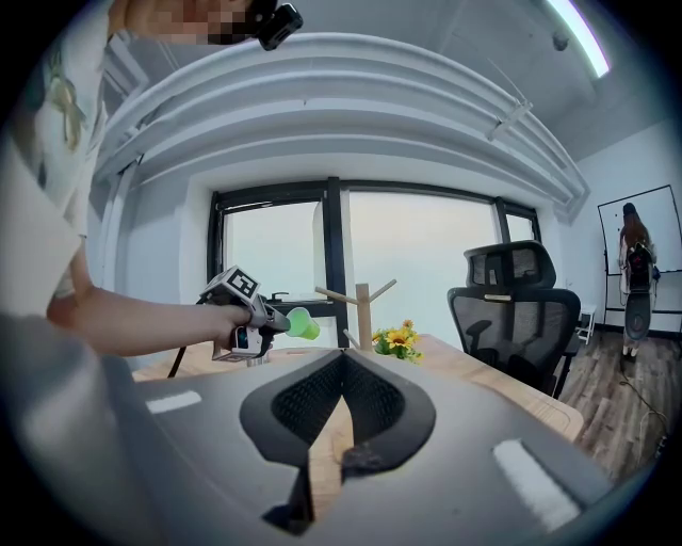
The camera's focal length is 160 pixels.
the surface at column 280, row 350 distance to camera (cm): 72.8
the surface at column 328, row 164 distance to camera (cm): 89.3
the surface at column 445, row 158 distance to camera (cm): 83.7
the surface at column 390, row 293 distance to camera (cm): 111.5
